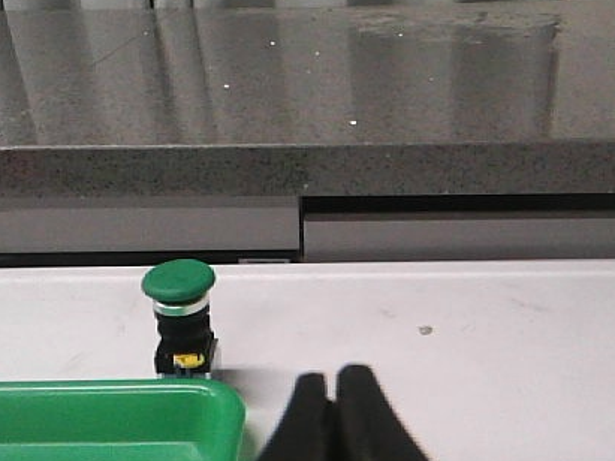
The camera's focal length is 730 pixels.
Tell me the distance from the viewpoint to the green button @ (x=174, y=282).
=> about 0.384 m
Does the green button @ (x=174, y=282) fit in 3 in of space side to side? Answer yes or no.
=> yes
